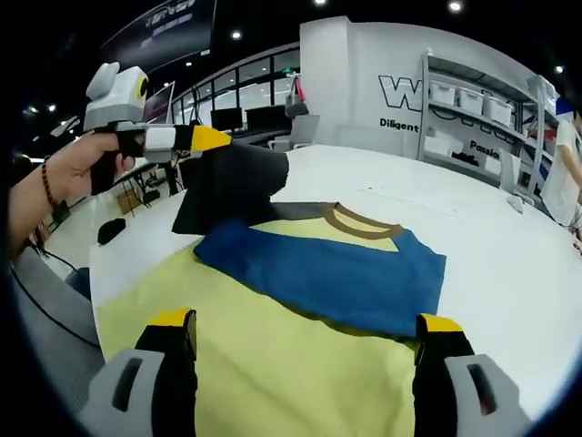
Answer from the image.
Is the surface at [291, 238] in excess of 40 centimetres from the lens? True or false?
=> False.
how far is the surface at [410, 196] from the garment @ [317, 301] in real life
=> approx 37.4 centimetres
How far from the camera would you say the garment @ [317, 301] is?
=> About 17.9 centimetres.
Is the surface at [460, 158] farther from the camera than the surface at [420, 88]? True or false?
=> False.
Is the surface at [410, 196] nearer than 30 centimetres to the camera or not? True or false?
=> False.
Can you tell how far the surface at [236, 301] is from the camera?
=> I'd estimate 18.5 centimetres.
